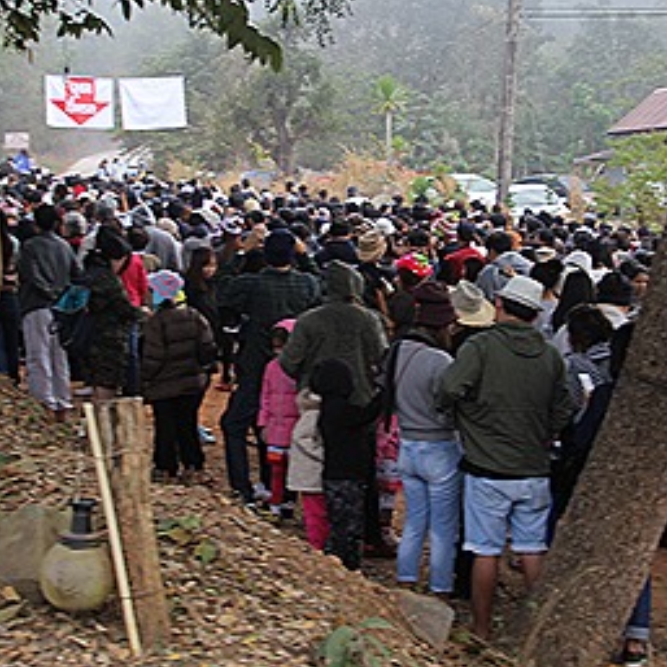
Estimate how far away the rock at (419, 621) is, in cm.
528.9
